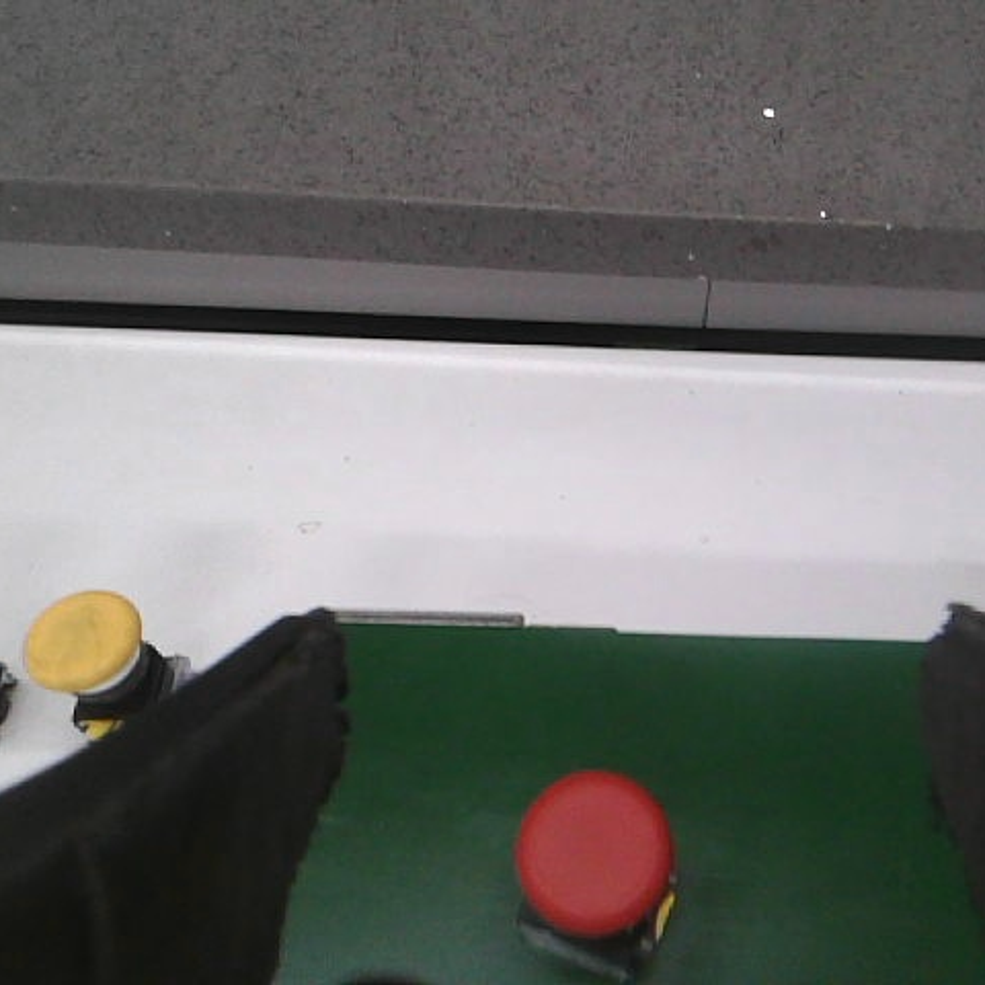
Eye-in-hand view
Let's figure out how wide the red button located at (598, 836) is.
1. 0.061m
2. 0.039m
2
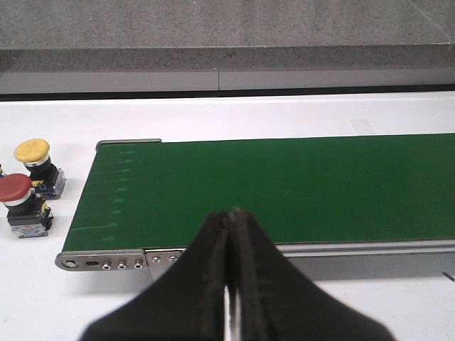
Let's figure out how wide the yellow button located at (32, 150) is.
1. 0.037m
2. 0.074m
1
